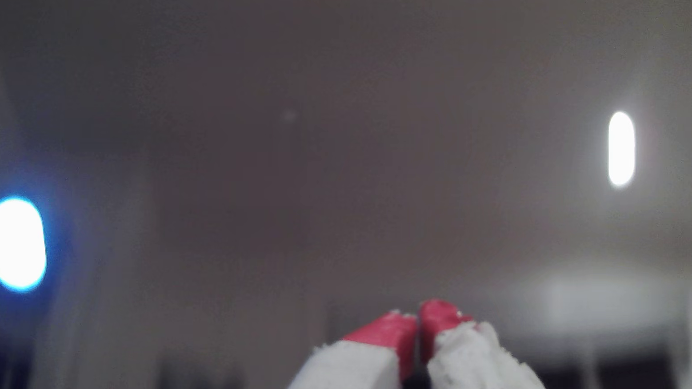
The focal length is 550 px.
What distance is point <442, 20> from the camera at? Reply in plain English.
Point <442, 20> sits about 0.230 meters away.

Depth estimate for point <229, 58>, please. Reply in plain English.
It's 0.233 meters away.

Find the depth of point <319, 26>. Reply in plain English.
0.231 meters.

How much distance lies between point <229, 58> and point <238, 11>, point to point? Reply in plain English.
My estimate is 0.023 meters.

